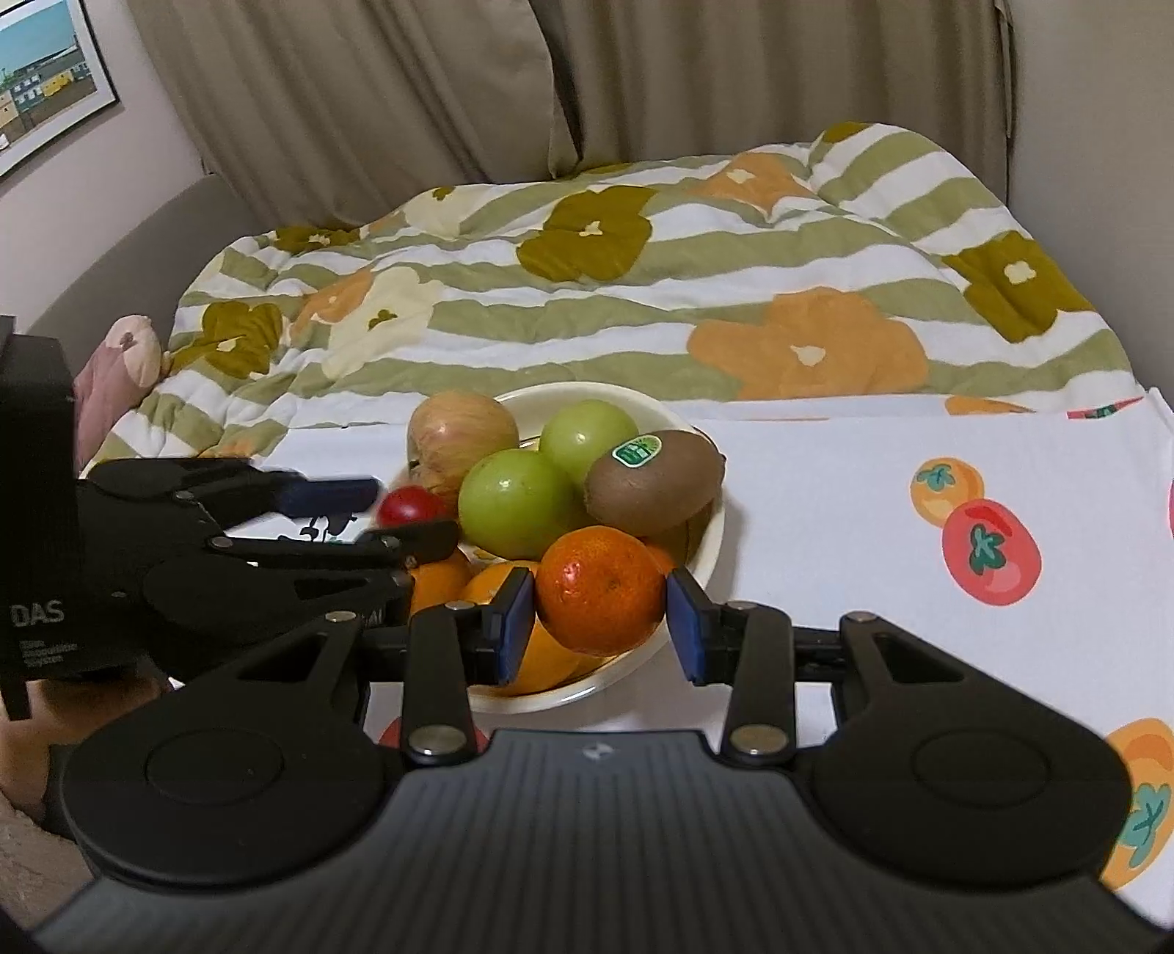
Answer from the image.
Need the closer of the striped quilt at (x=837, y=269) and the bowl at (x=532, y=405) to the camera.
The bowl.
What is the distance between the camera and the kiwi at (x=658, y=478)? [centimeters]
23.2 cm.
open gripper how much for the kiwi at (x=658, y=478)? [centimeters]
4.2 cm.
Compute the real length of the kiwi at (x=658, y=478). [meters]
0.065 m.
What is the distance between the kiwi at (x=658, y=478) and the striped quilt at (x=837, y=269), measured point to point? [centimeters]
58.8 cm.
